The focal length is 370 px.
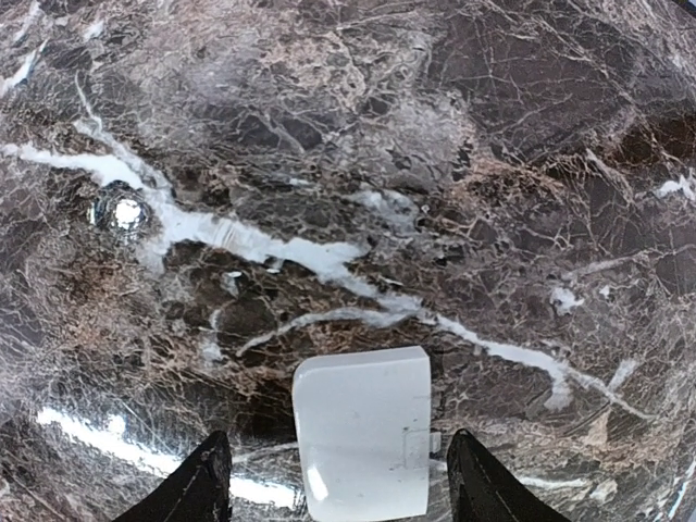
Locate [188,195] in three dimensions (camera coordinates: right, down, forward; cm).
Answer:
(-4.2, -1.9, 9.7)

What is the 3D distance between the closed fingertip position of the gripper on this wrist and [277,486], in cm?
3.0

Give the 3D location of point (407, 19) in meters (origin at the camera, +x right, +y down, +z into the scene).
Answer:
(0.021, -0.072, 0.093)

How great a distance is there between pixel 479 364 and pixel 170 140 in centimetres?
11.1

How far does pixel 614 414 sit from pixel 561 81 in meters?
0.118

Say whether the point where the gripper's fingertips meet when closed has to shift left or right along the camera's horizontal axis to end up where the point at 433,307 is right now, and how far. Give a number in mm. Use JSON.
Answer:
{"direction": "right", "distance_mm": 26}

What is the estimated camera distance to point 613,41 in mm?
93

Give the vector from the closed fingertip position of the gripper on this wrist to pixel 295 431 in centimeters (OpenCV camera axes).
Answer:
(-1.3, -0.2, 0.9)

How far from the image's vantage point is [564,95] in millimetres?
95

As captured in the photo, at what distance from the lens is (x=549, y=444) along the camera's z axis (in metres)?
0.103

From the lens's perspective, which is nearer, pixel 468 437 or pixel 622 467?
pixel 468 437

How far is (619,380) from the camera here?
0.334 feet

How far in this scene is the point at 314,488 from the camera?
0.092 meters

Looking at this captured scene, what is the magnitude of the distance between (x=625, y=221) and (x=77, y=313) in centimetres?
18.3

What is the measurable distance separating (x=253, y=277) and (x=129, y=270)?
1.54 inches

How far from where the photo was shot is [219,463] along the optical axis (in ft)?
0.273

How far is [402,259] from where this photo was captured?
9.9 centimetres

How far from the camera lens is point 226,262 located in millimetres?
99

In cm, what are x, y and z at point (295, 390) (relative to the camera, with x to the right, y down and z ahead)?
(-1.1, 3.3, 9.1)

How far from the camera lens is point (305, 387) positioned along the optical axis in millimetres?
90

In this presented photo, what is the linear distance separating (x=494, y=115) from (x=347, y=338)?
0.076 meters

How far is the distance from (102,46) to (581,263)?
17.1 centimetres

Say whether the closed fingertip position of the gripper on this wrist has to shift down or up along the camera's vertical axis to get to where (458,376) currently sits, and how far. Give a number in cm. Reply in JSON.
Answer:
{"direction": "up", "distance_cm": 1.9}
